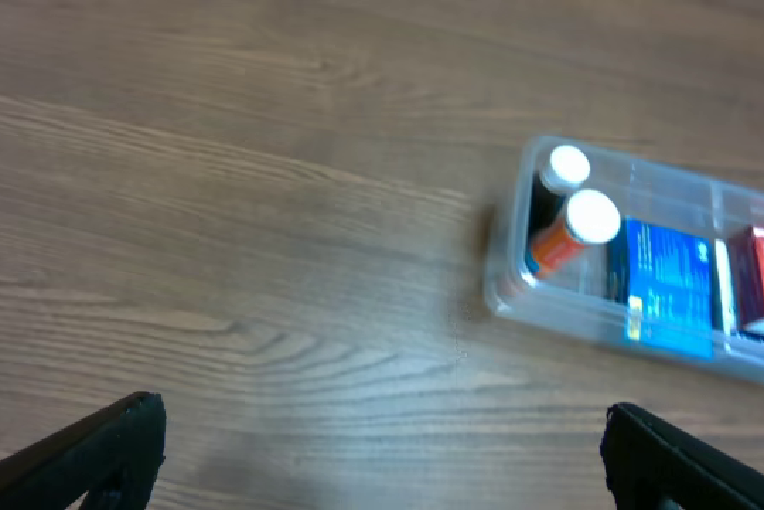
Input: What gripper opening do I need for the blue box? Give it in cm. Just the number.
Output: 8.6
